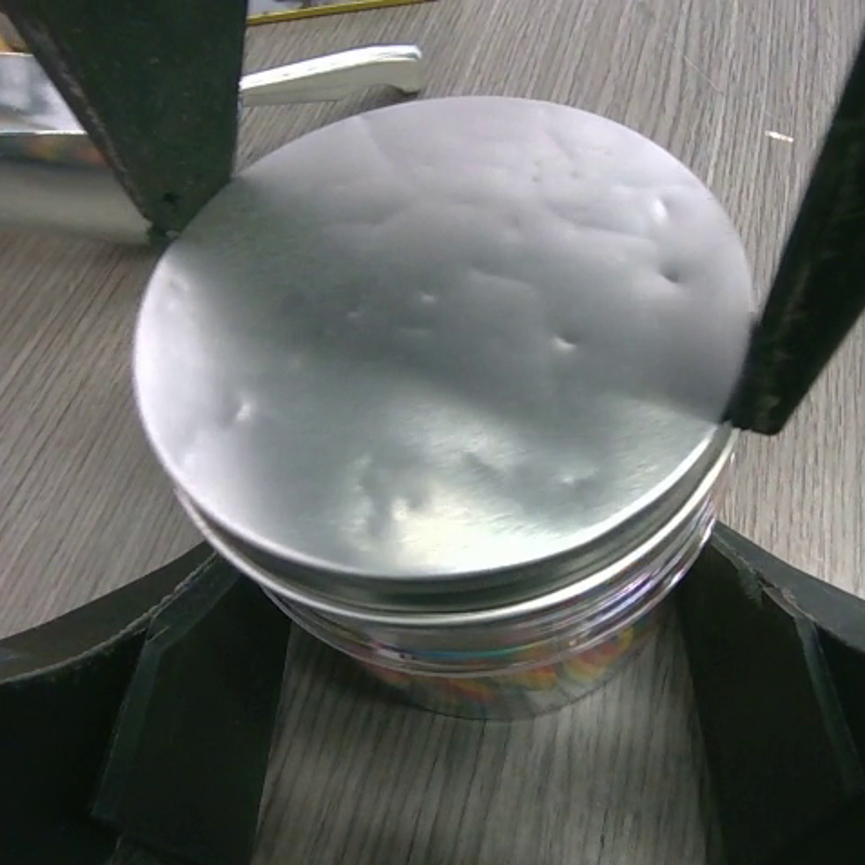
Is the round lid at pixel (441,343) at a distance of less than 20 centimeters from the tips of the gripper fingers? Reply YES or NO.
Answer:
YES.
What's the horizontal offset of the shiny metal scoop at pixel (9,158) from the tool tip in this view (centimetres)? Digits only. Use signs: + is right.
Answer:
-10.1
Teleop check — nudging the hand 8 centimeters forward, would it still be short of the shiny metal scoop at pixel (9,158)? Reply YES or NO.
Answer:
NO.
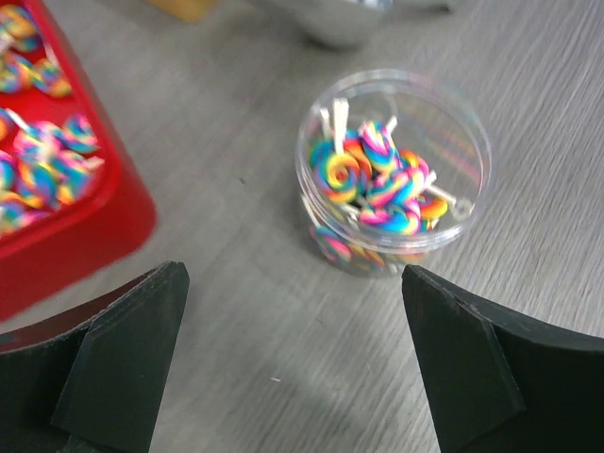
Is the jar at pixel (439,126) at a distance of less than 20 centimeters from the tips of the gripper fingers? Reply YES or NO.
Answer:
YES.
